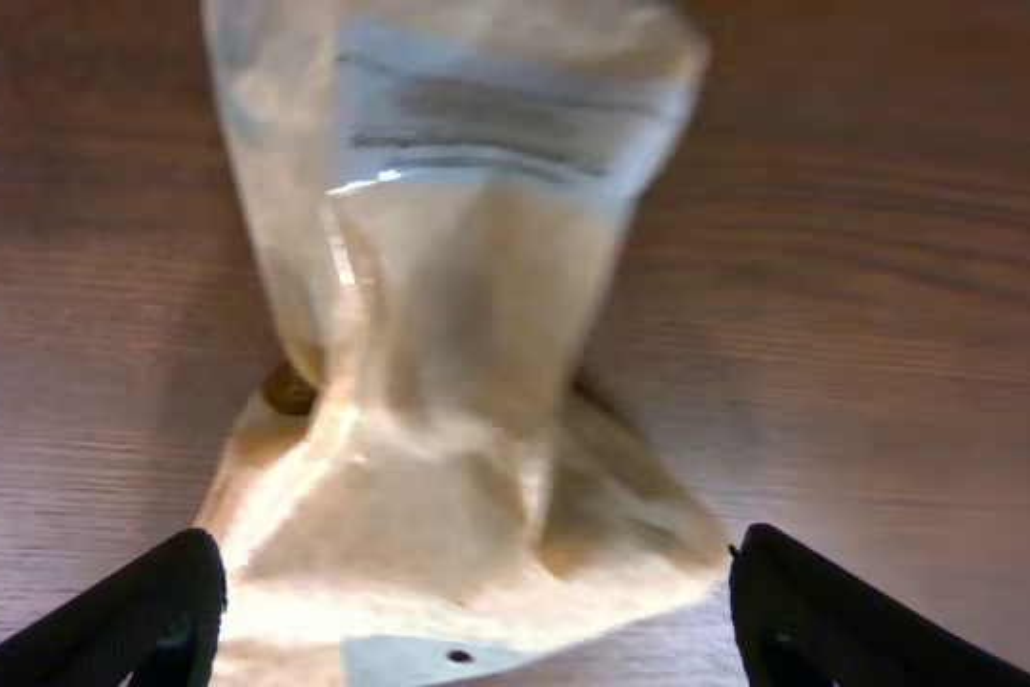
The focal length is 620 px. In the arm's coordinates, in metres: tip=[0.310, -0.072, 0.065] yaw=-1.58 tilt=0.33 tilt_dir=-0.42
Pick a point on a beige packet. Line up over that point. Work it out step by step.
Beige packet: pixel (451, 523)
Going straight down, the gripper lands at: (464, 476)
Gap right in the image ≈ -0.003 m
Gap up in the image ≈ -0.011 m
Image right, in the arm's axes = (cos(yaw), sin(yaw)) = (cos(-1.58), sin(-1.58)) = (-0.009, -1.000)
Image up, in the arm's axes = (-sin(yaw), cos(yaw)) = (1.000, -0.009)
Move = gap right · image right + gap up · image up = -0.003 · (-0.009, -1.000) + (-0.011) · (1.000, -0.009) = (-0.011, 0.003) m
Goal = tip + move = (0.310, -0.072) + (-0.011, 0.003) = (0.299, -0.069) m
Distance to move = √((-0.011)² + 0.003²) = 0.011 m
Lined up before the move (within 0.02 m)? 0.011 < 0.02, so yes
